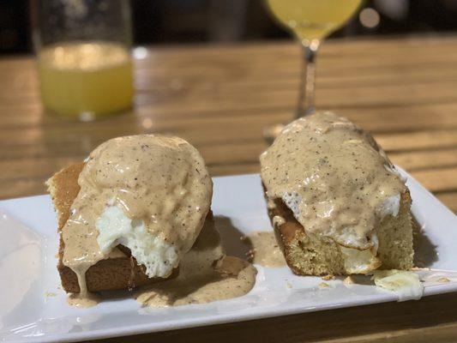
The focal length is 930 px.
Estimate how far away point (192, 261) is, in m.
0.49
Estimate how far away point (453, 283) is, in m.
0.46
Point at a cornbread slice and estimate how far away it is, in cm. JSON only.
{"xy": [106, 267], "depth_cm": 47.0}
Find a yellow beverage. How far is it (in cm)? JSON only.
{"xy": [86, 78], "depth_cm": 72.2}
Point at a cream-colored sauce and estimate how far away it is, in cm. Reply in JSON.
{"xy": [139, 195], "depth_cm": 47.3}
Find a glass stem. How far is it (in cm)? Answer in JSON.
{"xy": [308, 80], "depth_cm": 72.9}
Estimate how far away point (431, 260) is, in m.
0.49
